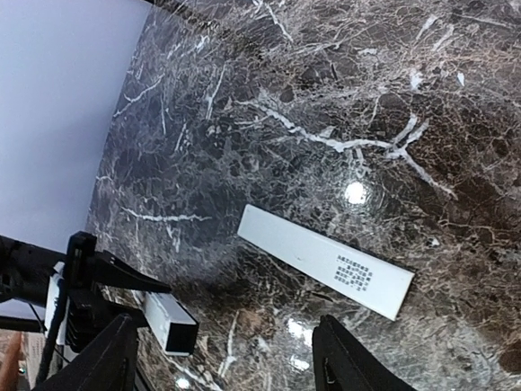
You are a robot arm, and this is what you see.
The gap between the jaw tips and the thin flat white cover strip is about 4.4 inches.
